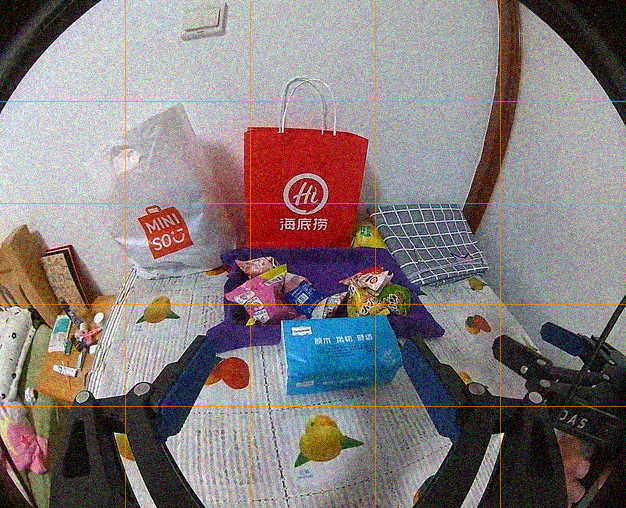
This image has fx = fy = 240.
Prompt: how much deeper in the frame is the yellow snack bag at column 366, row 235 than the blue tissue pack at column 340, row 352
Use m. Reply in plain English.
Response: That's about 0.266 m.

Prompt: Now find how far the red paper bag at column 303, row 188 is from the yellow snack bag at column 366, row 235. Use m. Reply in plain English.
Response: Looks like 0.202 m.

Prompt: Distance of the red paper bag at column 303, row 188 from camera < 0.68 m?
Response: Yes

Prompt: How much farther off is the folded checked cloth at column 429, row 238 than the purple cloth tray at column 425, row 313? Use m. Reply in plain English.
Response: Depth difference is 0.193 m.

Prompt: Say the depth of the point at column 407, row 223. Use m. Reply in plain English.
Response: It's 0.574 m away.

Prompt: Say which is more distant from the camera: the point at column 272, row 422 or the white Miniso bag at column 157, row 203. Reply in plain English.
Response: That's the white Miniso bag at column 157, row 203.

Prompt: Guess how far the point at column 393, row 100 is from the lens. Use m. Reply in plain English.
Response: Approximately 0.425 m.

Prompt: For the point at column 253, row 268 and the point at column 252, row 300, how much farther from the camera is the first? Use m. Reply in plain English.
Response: That's about 0.069 m.

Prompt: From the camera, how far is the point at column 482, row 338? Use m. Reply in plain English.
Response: I'd say 0.379 m.

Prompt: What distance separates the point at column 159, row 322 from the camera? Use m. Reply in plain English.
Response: About 0.349 m.

